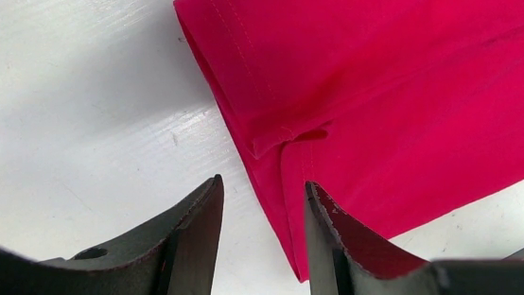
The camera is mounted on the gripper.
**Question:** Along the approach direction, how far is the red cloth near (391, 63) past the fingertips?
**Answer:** 8.5 cm

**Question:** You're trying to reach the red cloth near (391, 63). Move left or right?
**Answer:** right

